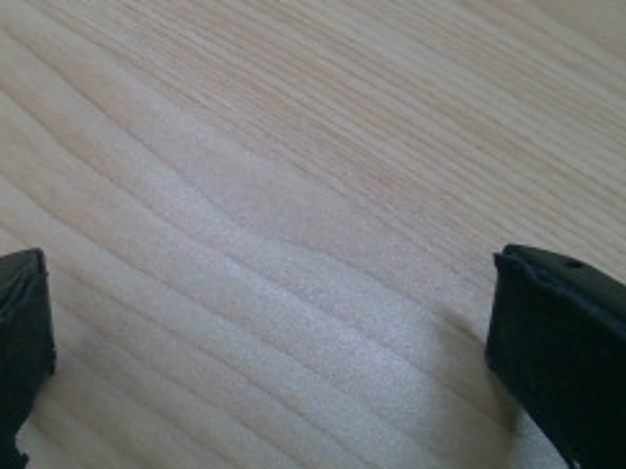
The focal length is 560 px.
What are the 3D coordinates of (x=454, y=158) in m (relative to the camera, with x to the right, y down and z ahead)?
(0.031, -0.017, 0.131)

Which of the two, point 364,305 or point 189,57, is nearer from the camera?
point 364,305

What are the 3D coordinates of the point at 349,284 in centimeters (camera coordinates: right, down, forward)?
(0.7, 1.0, 11.2)

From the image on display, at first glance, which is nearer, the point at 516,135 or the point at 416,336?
the point at 416,336

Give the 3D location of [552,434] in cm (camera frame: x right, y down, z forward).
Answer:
(3.2, 2.7, 8.1)

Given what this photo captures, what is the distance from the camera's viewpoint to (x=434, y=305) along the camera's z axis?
0.113m

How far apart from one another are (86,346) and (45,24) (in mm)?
88

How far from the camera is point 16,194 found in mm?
111

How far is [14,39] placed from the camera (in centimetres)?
13.2

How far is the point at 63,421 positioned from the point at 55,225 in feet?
0.131

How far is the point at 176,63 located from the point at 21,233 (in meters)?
0.056

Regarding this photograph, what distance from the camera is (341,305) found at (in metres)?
0.110

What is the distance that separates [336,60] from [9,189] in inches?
3.28

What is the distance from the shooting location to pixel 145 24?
0.140 meters

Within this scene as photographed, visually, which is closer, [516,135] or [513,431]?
[513,431]

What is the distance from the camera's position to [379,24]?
150 mm

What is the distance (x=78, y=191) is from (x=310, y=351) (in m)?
0.059

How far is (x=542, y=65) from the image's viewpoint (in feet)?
0.490

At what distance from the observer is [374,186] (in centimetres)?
12.5

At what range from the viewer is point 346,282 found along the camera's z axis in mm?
113
